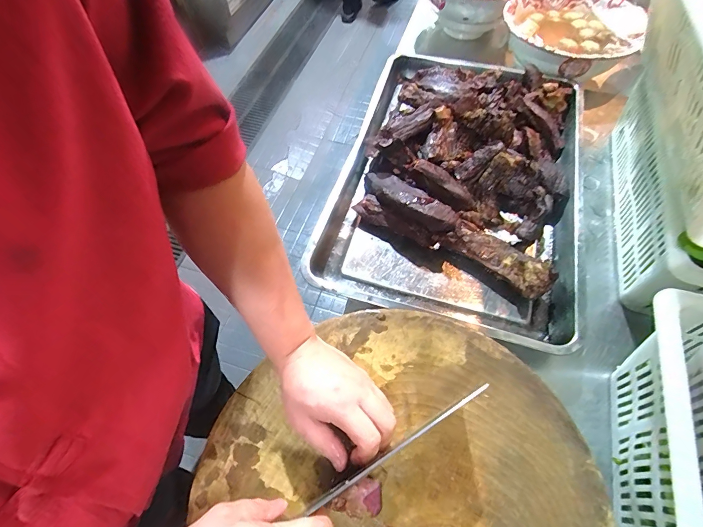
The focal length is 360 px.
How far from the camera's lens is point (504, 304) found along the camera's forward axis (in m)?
0.560

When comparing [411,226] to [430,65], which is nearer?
[411,226]

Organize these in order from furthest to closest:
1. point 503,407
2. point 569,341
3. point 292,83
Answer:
point 292,83, point 569,341, point 503,407

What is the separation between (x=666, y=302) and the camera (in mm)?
399

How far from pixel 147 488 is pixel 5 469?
0.093m

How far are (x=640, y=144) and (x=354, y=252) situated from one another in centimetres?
52.4

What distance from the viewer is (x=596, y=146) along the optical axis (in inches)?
30.41

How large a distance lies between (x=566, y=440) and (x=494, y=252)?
27.3 cm

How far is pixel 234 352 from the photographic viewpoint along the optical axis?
1.310 meters

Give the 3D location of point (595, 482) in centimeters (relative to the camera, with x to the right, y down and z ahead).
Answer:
(25.0, 22.4, 37.4)

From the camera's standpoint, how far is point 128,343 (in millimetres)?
240

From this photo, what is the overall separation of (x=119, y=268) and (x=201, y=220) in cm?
10.9

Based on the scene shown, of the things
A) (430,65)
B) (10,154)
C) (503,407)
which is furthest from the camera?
(430,65)

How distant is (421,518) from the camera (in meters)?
0.362

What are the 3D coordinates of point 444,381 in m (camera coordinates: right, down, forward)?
(0.108, 0.138, 0.425)

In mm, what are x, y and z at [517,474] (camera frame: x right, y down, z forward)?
(172, 219, 377)

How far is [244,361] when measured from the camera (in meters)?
1.319

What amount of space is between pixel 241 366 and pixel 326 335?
3.260ft

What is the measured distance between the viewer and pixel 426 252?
1.941 ft

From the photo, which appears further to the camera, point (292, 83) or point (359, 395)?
point (292, 83)

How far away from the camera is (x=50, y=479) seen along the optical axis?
20.3cm

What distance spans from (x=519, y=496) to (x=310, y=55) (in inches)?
108.49

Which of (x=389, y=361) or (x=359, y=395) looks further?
(x=389, y=361)
